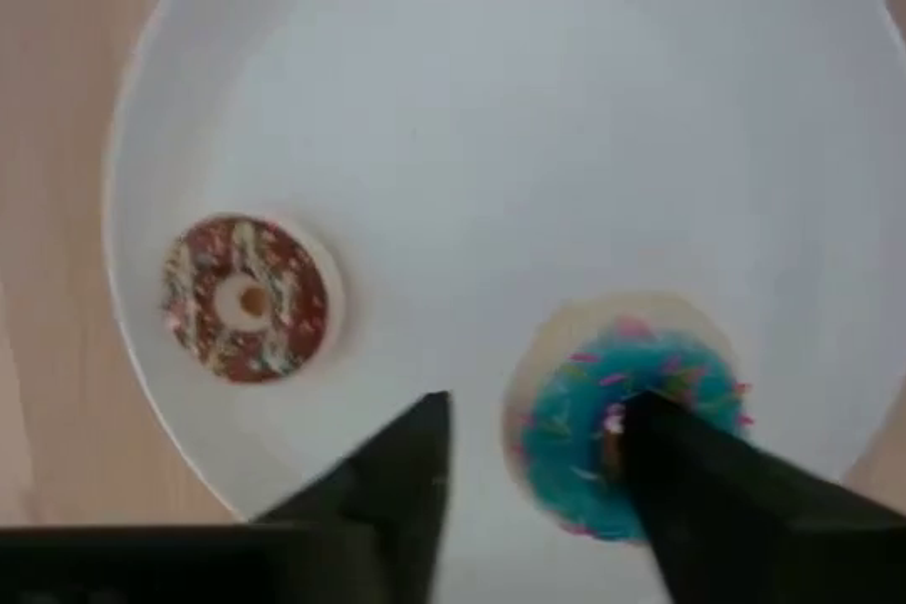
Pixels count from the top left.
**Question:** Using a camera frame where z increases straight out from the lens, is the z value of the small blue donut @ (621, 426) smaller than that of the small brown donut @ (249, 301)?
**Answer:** yes

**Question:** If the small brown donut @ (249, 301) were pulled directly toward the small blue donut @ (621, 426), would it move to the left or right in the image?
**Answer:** right

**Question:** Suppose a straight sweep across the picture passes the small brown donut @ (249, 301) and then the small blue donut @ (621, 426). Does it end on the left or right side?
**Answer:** right

